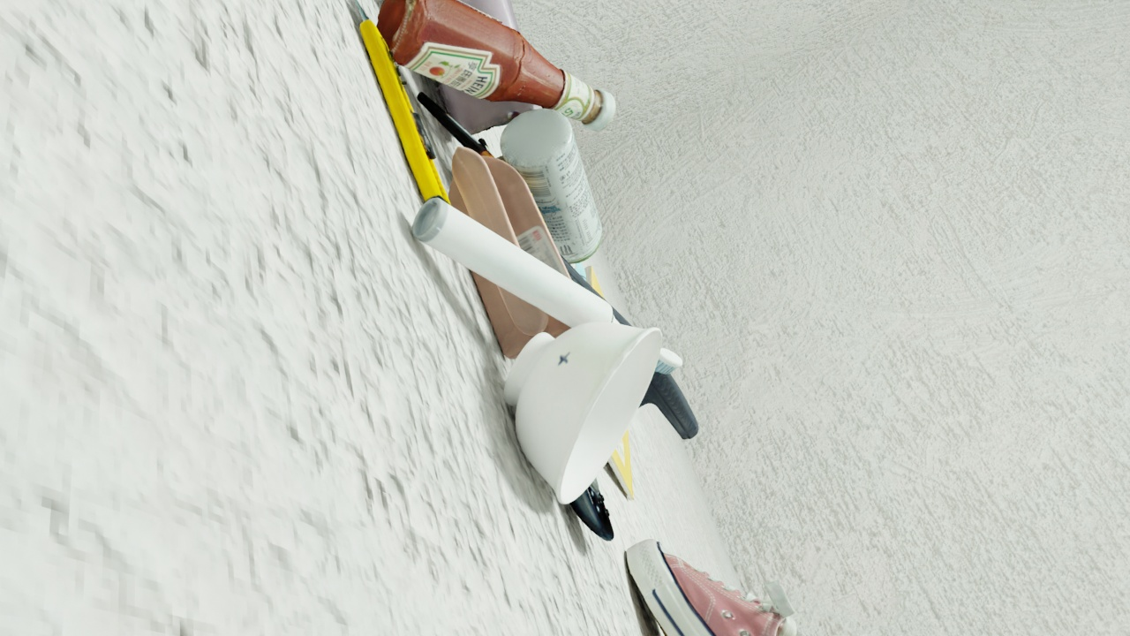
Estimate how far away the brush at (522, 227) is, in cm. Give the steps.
Opposite edges: (459, 146), (534, 335)
Physical size across the view: about 14.0 cm
Size in pixels = sqrt((534 - 459)^2 + (335 - 146)^2) = 203 px
Focal length: about 810 px
Depth = focal length * physical size / size in pixels = 810 * 14.0 / 203 = 55.9 cm
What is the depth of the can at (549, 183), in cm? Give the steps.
Opposite edges: (528, 111), (574, 262)
Physical size across the view: about 13.3 cm
Size in pixels = sqrt((574 - 528)^2 + (262 - 111)^2) = 158 px
Depth = focal length * physical size / size in pixels = 810 * 13.3 / 158 = 68.2 cm
